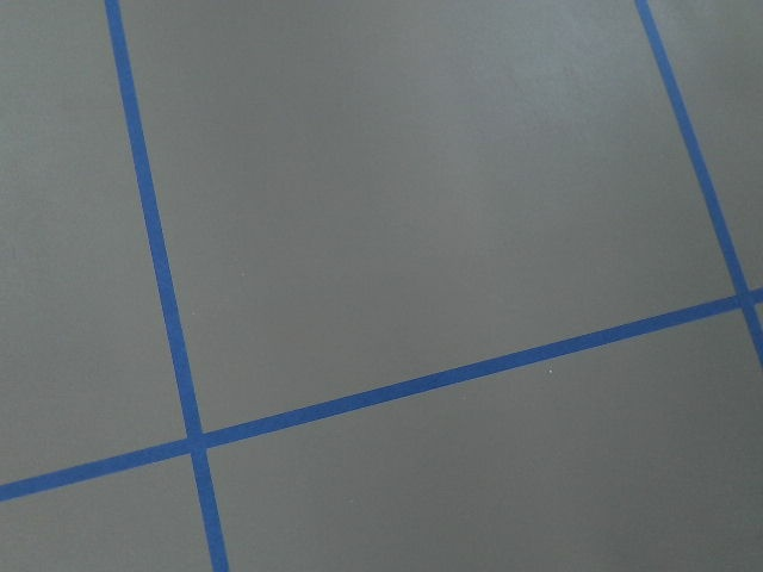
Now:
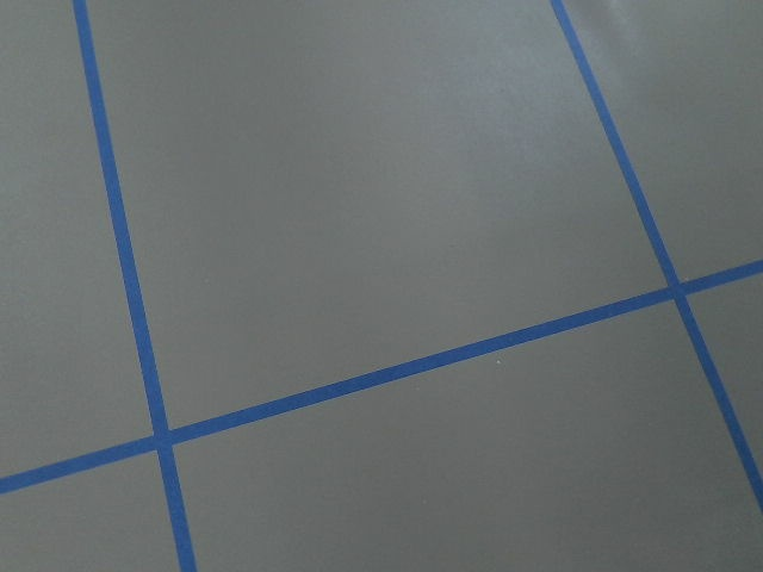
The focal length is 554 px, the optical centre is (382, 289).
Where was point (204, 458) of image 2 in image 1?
[239, 463]
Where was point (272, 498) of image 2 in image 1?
[309, 507]
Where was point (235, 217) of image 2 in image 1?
[272, 206]
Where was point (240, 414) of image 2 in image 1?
[276, 418]
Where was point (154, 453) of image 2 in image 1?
[187, 456]
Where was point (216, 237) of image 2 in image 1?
[252, 228]
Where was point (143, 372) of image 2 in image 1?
[176, 371]
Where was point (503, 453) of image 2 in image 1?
[551, 467]
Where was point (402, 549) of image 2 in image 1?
[442, 563]
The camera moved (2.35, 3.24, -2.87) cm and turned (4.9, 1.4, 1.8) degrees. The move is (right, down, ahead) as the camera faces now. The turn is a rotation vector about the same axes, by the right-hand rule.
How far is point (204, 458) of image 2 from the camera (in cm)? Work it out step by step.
In image 1: (239, 463)
Lens distortion: small
Corrected for the turn = (239, 463) rotated by (-4.9, -1.4, -1.8) degrees = (226, 523)
Parallax in y = 523 - 458 = 65 px
Pixels from centre = 523 - 289 = 234 px
Depth = (focal length * move down - pixels from centre * move ahead) / parallax = (554 * 3.24 - 234 * (-2.87)) / 65 = (1794.96 - (-671.58)) / 65 = 2466.54 / 65 = 37.9 cm
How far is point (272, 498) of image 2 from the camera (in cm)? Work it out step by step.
In image 1: (309, 507)
Lens distortion: small
Corrected for the turn = (309, 507) rotated by (-4.9, -1.4, -1.8) degrees = (300, 567)
Parallax in y = 567 - 498 = 69 px
Pixels from centre = 567 - 289 = 278 px
Depth = (focal length * move down - pixels from centre * move ahead) / parallax = (554 * 3.24 - 278 * (-2.87)) / 69 = (1794.96 - (-797.86)) / 69 = 2592.82 / 69 = 37.6 cm
